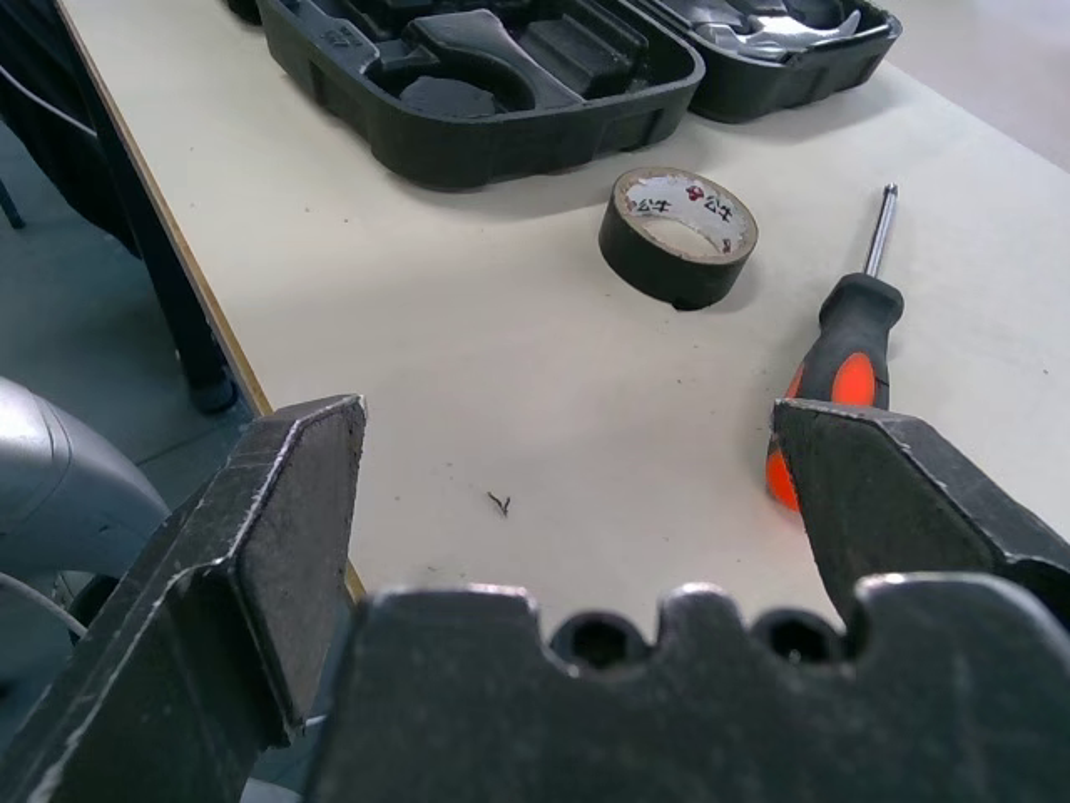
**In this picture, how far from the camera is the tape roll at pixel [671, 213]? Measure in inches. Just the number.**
9.3

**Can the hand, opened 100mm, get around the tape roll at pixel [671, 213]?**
Yes

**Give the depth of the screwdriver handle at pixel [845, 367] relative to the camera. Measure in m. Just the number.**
0.183

